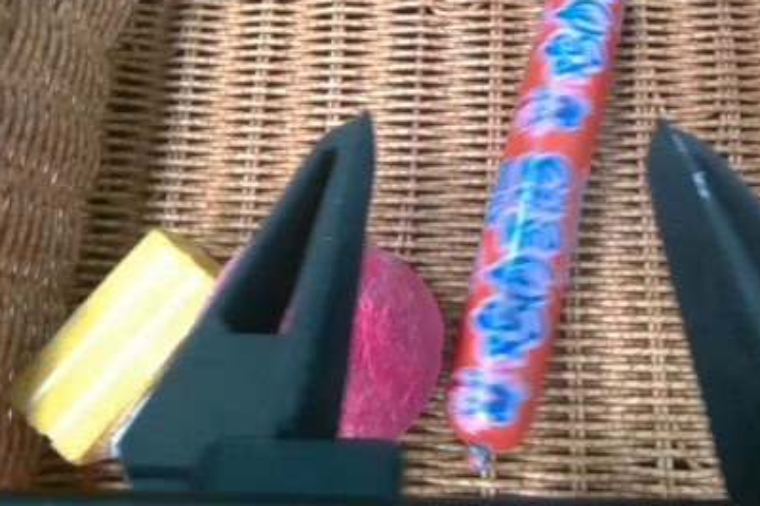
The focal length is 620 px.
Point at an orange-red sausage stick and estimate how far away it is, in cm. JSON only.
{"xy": [540, 202], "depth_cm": 19.8}
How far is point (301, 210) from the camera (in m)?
0.098
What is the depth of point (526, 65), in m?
0.224
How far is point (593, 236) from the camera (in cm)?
22.2
